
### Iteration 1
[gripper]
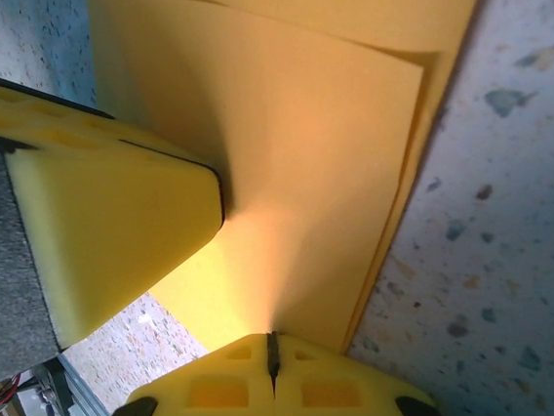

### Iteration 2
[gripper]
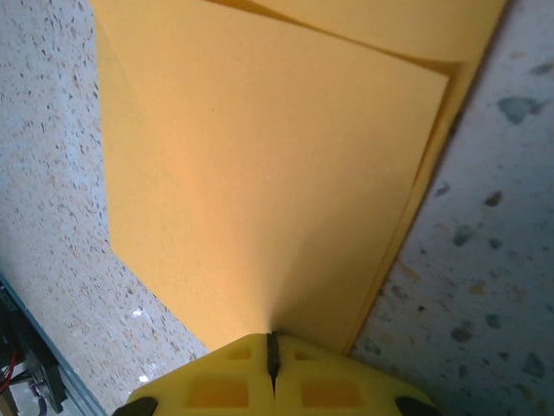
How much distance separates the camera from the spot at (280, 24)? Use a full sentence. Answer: The spot at (280, 24) lies at roughly 6.3 cm from the camera.
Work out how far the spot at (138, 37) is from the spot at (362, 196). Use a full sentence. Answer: Taking depth into account, the spot at (138, 37) and the spot at (362, 196) are 6.8 cm apart.
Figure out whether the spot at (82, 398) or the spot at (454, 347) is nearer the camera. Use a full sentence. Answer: Looking at the spot at (454, 347) and the spot at (82, 398), the camera sits closer to the spot at (454, 347).
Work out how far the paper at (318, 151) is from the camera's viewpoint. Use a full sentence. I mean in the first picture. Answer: The z-distance from the camera to the paper at (318, 151) is 6.6 cm.
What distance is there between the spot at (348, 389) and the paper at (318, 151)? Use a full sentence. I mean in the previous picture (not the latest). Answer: distance from the spot at (348, 389) to the paper at (318, 151) is roughly 4.4 cm
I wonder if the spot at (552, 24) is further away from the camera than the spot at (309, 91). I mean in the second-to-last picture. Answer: no
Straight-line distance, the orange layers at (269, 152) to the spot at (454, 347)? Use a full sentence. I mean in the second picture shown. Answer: The vector from the orange layers at (269, 152) to the spot at (454, 347) has a length of 4.6 cm.
